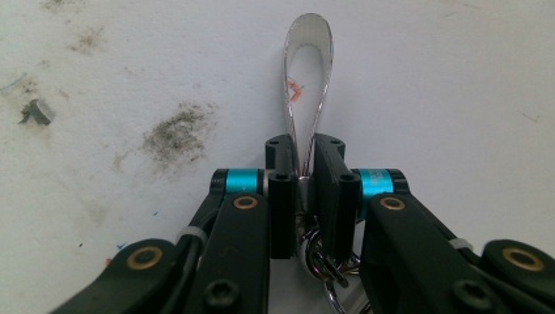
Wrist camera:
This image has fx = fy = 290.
How far into the scene is point (423, 115), counting from the camera, in cm? No need to be exact.
12 cm

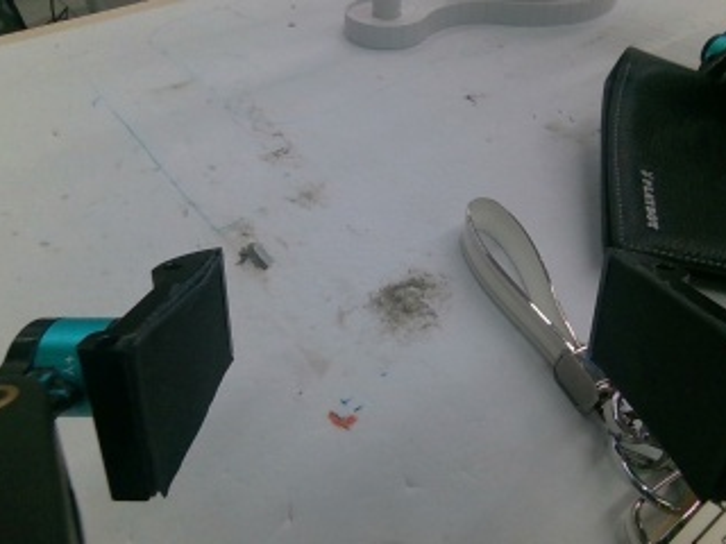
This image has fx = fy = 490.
How far into the scene is point (690, 309), counting from the camera, in cm? No need to be exact.
8 cm

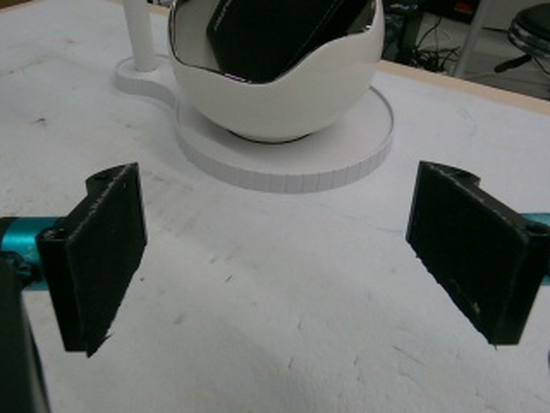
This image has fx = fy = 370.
How far into the scene is point (90, 107), counting from the camera, in cm? No need to be exact.
31 cm

